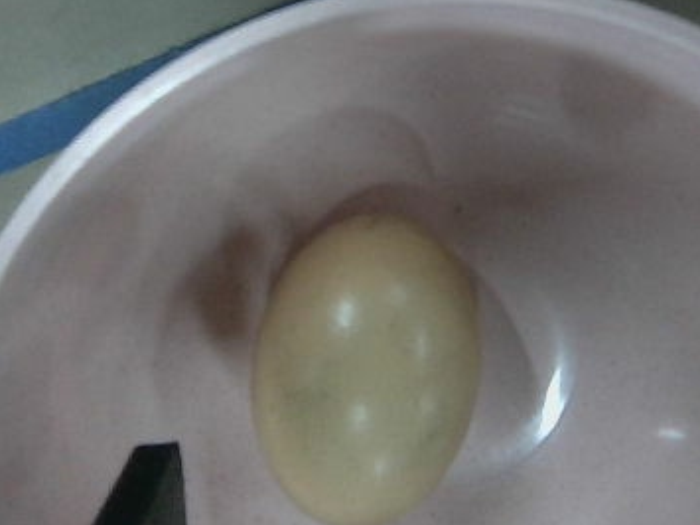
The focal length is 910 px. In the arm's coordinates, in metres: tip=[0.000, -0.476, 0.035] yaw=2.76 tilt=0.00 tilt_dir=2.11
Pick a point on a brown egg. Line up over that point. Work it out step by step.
Brown egg: pixel (367, 370)
Going straight down, the gripper lands at: (448, 451)
Error right in the image ≈ -0.014 m
Error up in the image ≈ 0.016 m
Image right, in the arm's axes = (cos(yaw), sin(yaw)) = (cos(2.76), sin(2.76)) = (-0.928, 0.372)
Image up, in the arm's axes = (-sin(yaw), cos(yaw)) = (-0.372, -0.928)
Move = error right × image right + error up × image up = -0.014 × (-0.928, 0.372) + 0.016 × (-0.372, -0.928) = (0.007, -0.020) m
Target = tip + move = (0.000, -0.476) + (0.007, -0.020) = (0.007, -0.496) m
Distance to move = √(0.007² + (-0.020)²) = 0.021 m
Already lined up (within 0.02 m)? 0.021 ≥ 0.02, so no
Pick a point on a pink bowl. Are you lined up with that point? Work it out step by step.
Pink bowl: pixel (691, 174)
Going straight down, the gripper lands at: (448, 451)
Error right in the image ≈ 0.047 m
Error up in the image ≈ 0.048 m
Image right, in the arm's axes = (cos(yaw), sin(yaw)) = (cos(2.76), sin(2.76)) = (-0.928, 0.372)
Image up, in the arm's axes = (-sin(yaw), cos(yaw)) = (-0.372, -0.928)
Move = error right × image right + error up × image up = 0.047 × (-0.928, 0.372) + 0.048 × (-0.372, -0.928) = (-0.061, -0.027) m
Target = tip + move = (0.000, -0.476) + (-0.061, -0.027) = (-0.061, -0.503) m
Distance to move = √((-0.061)² + (-0.027)²) = 0.067 m
Lined up (within 0.02 m)? 0.067 ≥ 0.02, so no
